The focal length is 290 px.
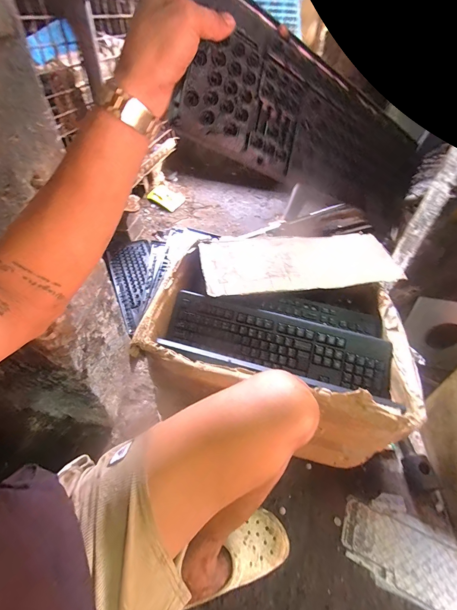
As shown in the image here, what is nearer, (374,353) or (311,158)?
(311,158)

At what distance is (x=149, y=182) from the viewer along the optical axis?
1.383 metres

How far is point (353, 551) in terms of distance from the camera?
0.649 m

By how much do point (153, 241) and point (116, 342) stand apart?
0.578m

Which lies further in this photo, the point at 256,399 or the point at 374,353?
the point at 374,353

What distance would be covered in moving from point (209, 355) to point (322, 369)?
8.90 inches

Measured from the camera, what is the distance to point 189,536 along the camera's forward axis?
42.4 centimetres

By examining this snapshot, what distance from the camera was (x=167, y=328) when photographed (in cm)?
59.6

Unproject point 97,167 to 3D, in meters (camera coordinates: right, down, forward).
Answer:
(-0.119, -0.125, 0.246)

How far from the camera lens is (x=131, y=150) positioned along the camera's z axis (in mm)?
256

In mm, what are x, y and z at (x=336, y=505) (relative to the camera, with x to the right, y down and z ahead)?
(245, 448, 695)

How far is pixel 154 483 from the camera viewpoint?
384 millimetres

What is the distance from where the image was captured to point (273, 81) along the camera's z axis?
0.954 ft

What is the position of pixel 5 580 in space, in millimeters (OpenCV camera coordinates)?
(-159, 195, 220)

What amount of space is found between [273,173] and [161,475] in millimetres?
404

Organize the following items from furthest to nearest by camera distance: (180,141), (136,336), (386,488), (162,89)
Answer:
(180,141), (386,488), (136,336), (162,89)

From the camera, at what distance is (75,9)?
0.655 meters

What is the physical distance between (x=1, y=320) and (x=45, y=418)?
2.143ft

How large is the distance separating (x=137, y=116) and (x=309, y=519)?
814mm

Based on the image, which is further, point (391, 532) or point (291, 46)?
point (391, 532)

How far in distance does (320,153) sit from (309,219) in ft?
2.736

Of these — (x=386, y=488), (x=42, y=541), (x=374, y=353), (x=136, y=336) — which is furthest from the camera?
(x=386, y=488)

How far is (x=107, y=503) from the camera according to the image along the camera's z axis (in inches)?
15.14
